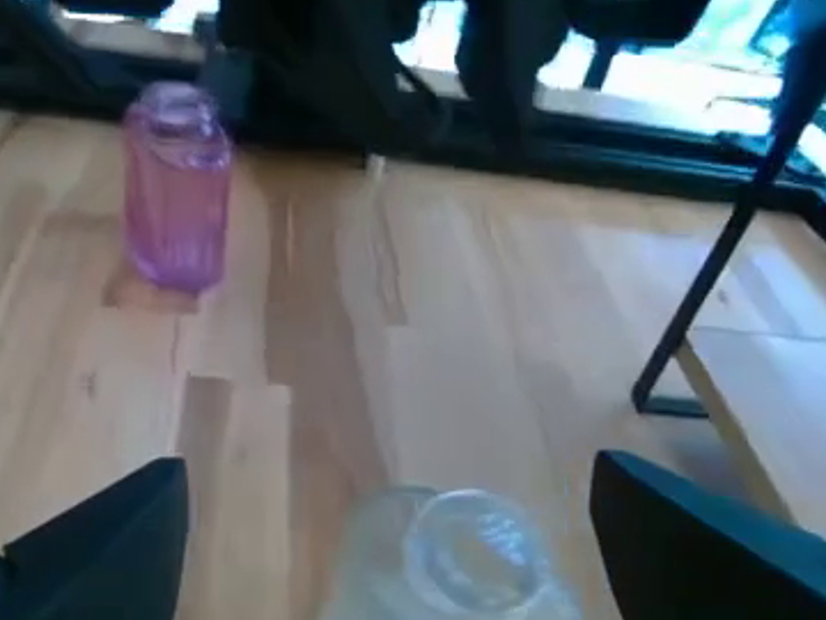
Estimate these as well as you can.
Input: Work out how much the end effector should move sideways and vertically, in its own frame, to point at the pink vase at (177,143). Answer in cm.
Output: left: 7.3 cm, then up: 3.0 cm
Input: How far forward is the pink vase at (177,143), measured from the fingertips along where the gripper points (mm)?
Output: 242 mm
